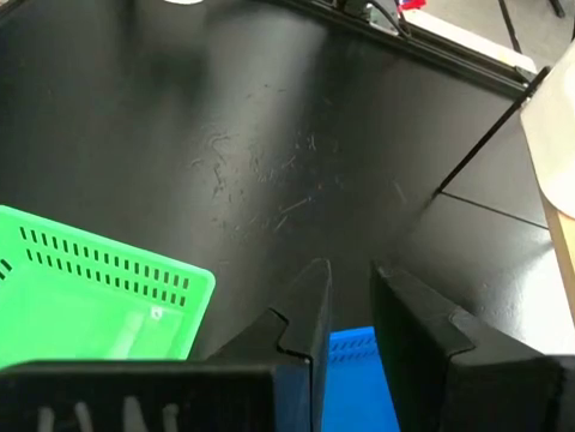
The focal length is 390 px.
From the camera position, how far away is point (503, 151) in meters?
0.545

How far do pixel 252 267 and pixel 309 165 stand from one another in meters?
0.145

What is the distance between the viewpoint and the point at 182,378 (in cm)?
3.6

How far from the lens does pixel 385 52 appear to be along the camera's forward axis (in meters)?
0.610

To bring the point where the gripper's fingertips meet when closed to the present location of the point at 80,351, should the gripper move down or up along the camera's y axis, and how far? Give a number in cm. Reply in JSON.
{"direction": "down", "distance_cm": 7.2}

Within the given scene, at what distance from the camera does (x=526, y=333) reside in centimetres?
37.7

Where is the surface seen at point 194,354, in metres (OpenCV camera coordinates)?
(-0.068, 0.103, 0.298)

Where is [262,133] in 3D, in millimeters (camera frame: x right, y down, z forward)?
(-26, -92, 443)

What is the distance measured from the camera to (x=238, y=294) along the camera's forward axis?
33.1 cm

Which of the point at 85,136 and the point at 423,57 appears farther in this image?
the point at 423,57

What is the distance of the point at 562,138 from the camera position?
0.268m

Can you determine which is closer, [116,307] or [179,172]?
[116,307]

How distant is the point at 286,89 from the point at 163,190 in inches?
8.59

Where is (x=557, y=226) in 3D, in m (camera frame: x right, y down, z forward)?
(0.196, 0.007, 0.265)

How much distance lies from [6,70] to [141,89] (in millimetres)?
122

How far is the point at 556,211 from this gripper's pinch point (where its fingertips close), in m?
0.241

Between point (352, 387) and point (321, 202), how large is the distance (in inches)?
7.24

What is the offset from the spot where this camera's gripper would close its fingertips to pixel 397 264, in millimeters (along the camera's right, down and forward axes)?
(91, 30, 279)

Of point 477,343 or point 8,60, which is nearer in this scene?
point 477,343

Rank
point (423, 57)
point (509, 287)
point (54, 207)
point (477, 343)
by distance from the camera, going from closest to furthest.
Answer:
point (477, 343), point (54, 207), point (509, 287), point (423, 57)

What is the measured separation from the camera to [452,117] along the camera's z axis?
55.9cm

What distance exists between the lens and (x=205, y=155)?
0.406 m

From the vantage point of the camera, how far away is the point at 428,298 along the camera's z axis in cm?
7.6

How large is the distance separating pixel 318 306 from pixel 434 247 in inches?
14.55

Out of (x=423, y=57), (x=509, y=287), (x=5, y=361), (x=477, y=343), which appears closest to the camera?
(x=477, y=343)

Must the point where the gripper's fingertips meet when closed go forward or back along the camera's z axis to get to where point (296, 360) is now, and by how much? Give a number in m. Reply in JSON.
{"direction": "back", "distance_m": 0.051}

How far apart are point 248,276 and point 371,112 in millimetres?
297
